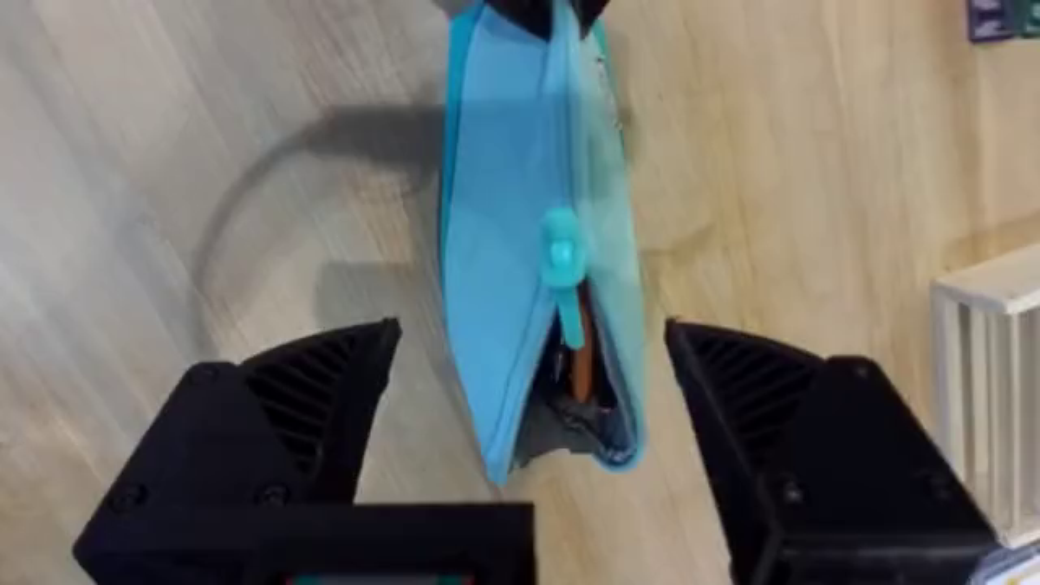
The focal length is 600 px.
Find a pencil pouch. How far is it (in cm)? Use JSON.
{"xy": [520, 244], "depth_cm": 24.9}
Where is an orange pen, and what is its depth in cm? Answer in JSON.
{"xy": [576, 361], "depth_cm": 27.6}
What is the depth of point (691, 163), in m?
0.34
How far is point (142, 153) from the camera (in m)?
0.28
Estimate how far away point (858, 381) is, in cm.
13.4
